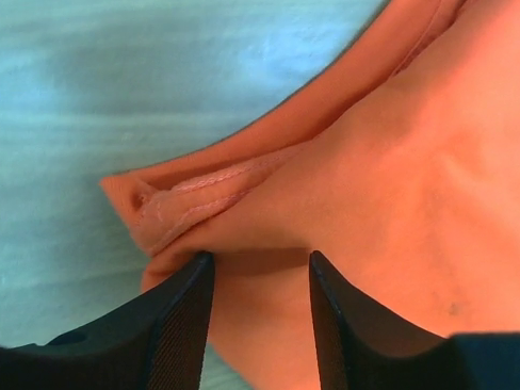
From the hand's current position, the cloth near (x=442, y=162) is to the right.
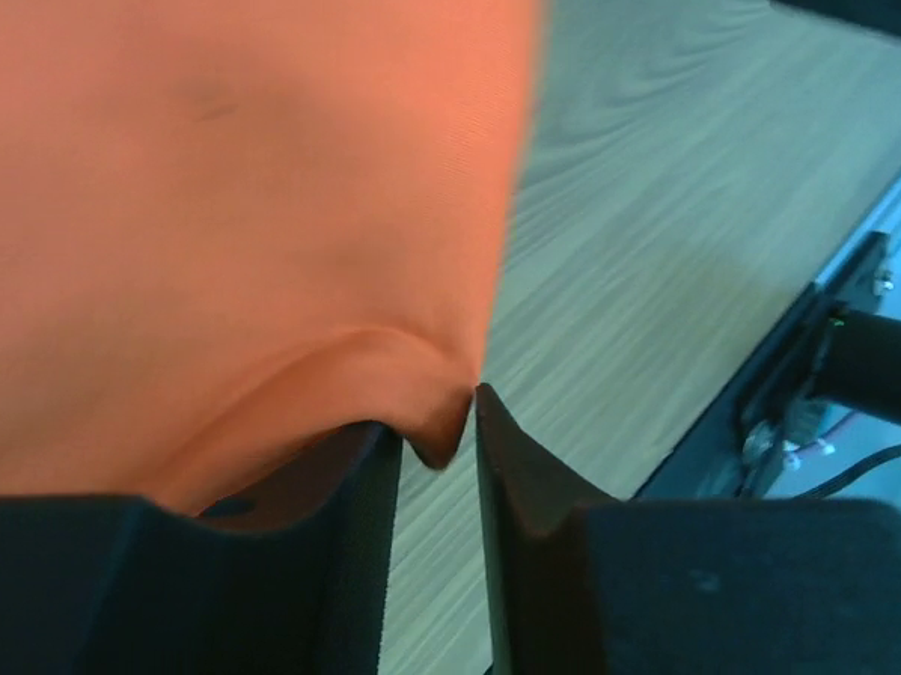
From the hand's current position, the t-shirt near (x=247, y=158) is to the left.
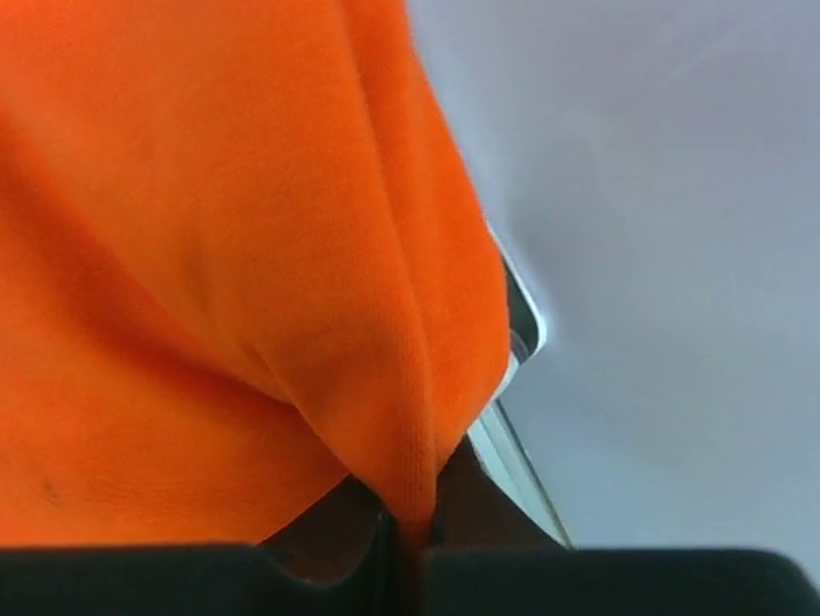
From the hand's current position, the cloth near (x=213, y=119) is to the left.
